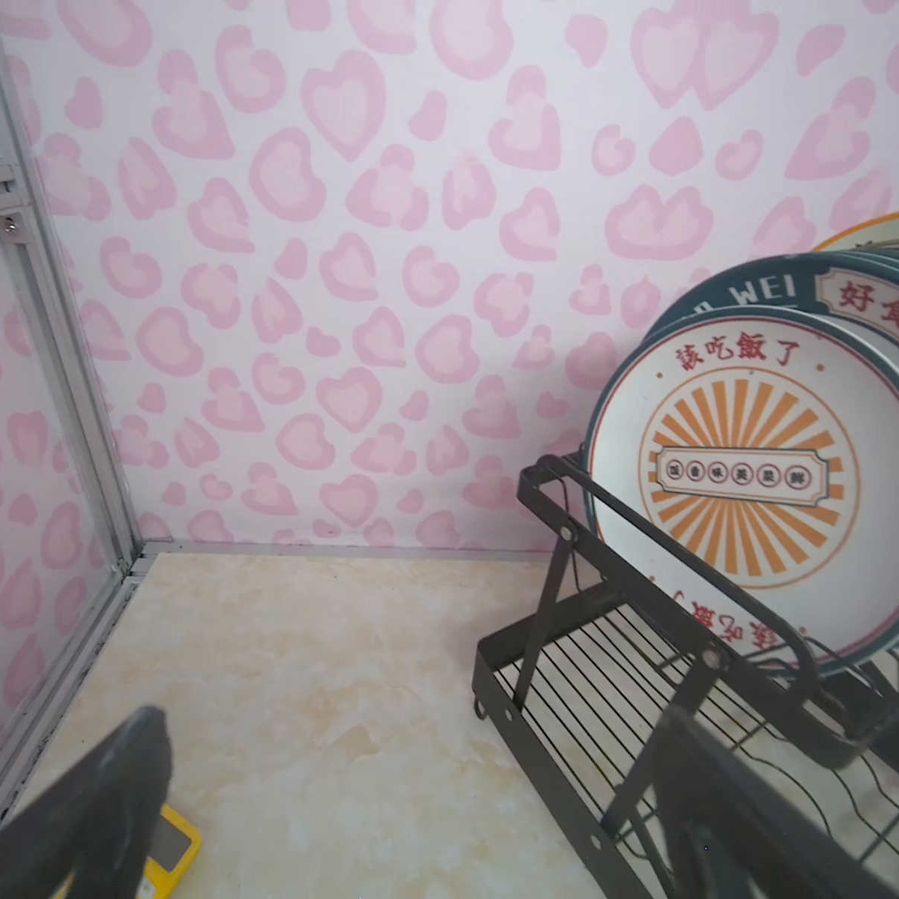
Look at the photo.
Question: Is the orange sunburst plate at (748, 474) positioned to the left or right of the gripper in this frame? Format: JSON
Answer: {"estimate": "right"}

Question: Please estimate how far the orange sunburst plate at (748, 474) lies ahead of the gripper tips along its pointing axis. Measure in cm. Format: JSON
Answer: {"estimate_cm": 17.2}

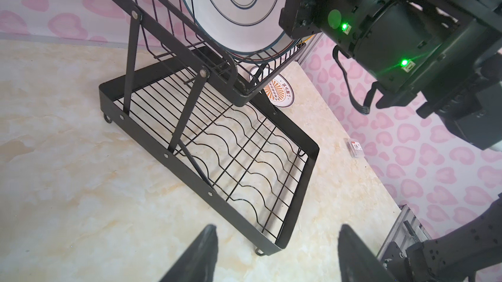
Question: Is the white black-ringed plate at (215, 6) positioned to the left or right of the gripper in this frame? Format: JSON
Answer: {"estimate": "left"}

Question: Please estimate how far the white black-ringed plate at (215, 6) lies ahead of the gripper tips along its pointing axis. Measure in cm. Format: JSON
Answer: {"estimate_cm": 28.7}

